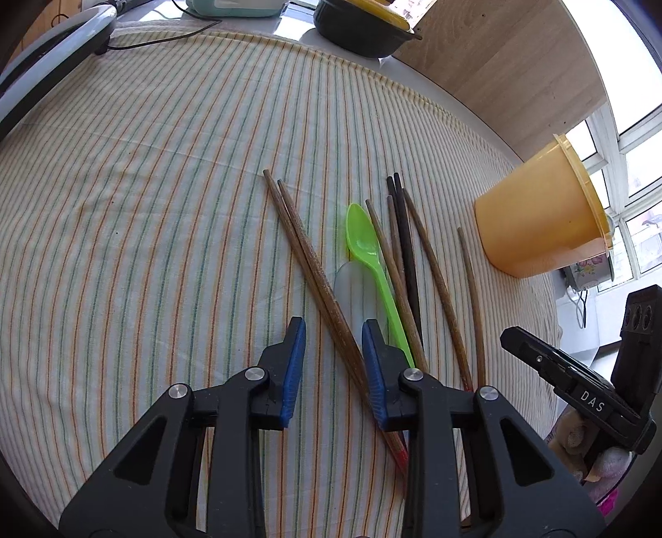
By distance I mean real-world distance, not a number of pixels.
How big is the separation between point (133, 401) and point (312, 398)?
0.302 ft

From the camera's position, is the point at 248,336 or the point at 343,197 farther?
the point at 343,197

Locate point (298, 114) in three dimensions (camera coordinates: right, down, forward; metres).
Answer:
(-0.027, -0.119, 0.181)

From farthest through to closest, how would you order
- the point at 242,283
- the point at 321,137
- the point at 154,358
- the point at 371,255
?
the point at 321,137, the point at 371,255, the point at 242,283, the point at 154,358

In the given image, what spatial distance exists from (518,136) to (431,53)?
36.2 cm

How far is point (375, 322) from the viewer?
11.4 centimetres

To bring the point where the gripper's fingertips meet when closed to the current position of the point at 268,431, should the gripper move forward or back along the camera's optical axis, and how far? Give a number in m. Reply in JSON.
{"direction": "back", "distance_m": 0.028}

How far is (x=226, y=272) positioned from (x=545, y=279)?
1.544ft

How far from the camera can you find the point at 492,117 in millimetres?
470

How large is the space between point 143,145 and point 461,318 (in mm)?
266

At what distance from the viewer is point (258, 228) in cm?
13.6

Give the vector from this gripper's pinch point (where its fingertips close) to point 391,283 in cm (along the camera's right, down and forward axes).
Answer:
(3.9, -2.1, 3.2)

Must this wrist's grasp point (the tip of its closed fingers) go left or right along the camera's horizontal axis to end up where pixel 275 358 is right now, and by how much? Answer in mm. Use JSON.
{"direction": "left", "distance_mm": 20}

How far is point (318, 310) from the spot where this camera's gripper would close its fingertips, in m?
0.013

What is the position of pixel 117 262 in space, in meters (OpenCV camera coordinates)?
(-0.107, 0.001, 0.094)

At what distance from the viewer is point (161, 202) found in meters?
0.114

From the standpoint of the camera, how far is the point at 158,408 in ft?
0.166

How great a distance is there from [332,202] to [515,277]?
25.4 cm

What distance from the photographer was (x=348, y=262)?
0.484 feet

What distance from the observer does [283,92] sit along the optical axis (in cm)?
18.3

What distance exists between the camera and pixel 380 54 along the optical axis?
0.990 feet

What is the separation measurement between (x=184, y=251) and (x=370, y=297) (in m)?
0.106

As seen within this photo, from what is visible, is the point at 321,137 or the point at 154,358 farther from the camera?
the point at 321,137

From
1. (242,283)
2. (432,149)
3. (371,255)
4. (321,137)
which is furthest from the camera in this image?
(432,149)

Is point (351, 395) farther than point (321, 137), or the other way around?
point (321, 137)

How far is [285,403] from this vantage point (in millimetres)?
66

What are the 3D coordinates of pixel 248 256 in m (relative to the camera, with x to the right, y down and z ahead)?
(-0.044, -0.003, 0.129)
